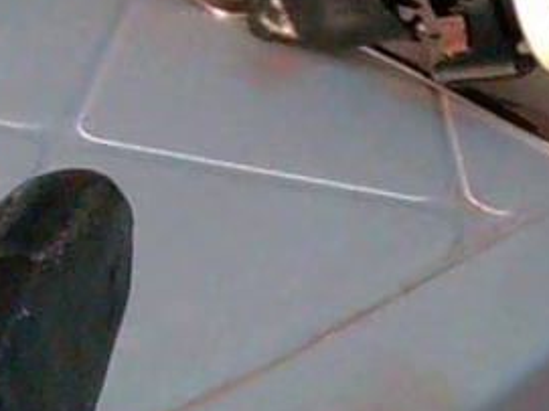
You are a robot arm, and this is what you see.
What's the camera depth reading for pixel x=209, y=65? roughly 0.275 meters
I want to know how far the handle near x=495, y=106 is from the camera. roughly 0.264 meters
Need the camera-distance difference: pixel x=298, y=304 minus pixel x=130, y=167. roughly -0.035 meters
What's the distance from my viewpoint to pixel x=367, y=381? roughly 0.178 meters
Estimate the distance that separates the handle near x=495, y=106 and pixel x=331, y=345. roughly 0.117 meters
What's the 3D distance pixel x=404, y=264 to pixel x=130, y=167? roughly 0.079 meters
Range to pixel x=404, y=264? roughly 0.207 meters
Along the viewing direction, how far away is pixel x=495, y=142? roughly 0.250 meters
